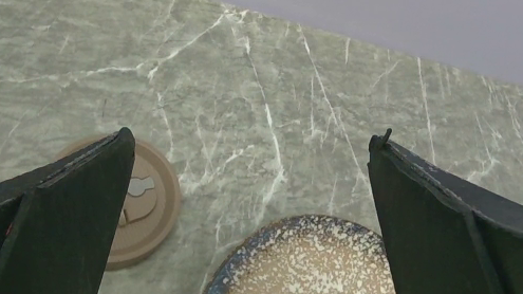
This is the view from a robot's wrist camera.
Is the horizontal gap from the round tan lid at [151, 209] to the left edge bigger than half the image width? no
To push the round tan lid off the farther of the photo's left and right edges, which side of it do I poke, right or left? left
